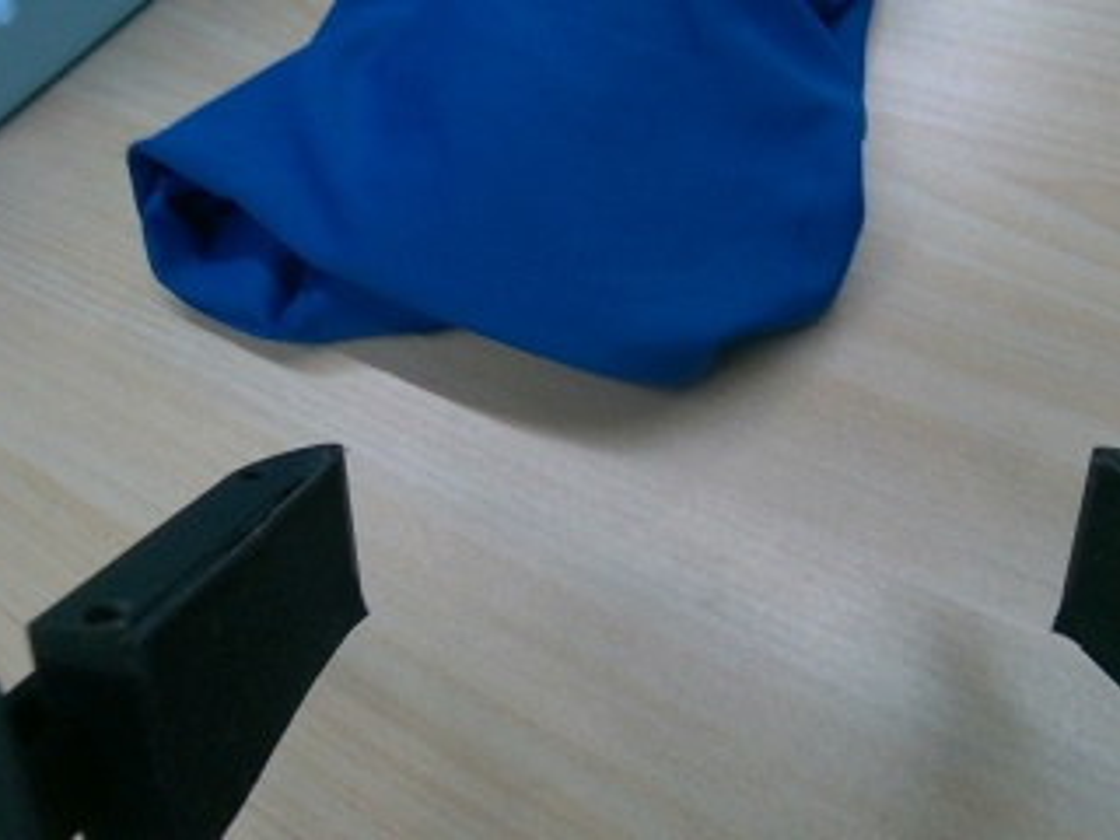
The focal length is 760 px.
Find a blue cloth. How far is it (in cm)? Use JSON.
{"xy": [547, 173], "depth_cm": 13.4}
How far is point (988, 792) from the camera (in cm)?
10.8
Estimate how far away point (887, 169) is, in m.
0.16
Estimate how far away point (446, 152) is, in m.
0.14
